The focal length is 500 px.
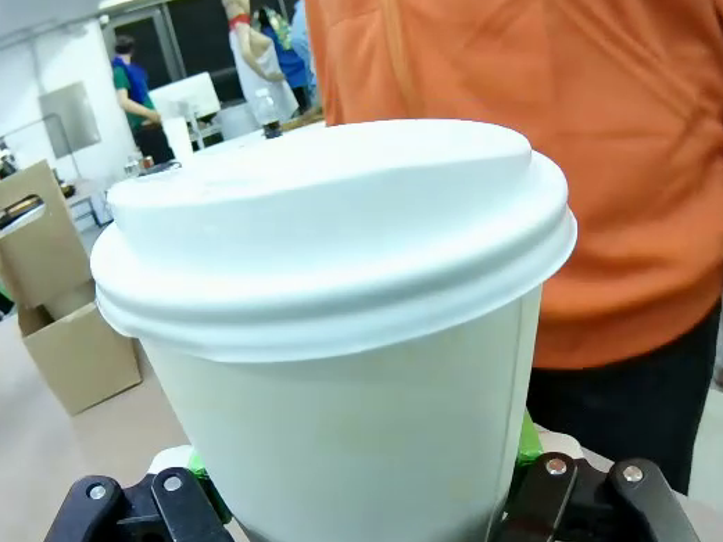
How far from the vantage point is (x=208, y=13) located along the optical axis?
5.957m

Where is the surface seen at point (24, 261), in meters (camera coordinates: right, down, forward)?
(-0.339, -0.010, 0.431)

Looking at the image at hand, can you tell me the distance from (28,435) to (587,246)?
1.611ft

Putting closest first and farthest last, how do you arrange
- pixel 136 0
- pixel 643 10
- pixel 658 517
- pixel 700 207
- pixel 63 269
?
1. pixel 658 517
2. pixel 643 10
3. pixel 700 207
4. pixel 63 269
5. pixel 136 0

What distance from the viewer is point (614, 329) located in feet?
0.944

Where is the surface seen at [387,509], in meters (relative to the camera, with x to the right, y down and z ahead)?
(0.005, 0.041, 0.081)

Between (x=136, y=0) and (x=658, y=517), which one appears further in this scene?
(x=136, y=0)

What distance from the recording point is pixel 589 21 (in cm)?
22.1

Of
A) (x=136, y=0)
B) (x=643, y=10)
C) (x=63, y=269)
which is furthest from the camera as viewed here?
(x=136, y=0)

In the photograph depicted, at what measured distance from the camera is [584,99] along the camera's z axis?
23.7cm

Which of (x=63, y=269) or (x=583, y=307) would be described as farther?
(x=63, y=269)

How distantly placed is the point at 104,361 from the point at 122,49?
435.9 centimetres

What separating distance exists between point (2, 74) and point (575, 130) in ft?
21.575

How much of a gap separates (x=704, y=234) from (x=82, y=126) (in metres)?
6.534

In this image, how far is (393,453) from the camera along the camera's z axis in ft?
0.243

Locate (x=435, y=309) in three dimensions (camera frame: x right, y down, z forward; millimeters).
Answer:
(9, 5, 61)

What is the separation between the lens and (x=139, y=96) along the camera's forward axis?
3.898 m

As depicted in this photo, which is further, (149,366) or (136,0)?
(136,0)

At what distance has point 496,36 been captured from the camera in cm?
24.5

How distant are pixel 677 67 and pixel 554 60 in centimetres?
7.2

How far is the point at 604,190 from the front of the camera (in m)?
0.248

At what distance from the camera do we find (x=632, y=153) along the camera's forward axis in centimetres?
23.6

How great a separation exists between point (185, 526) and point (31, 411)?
473mm
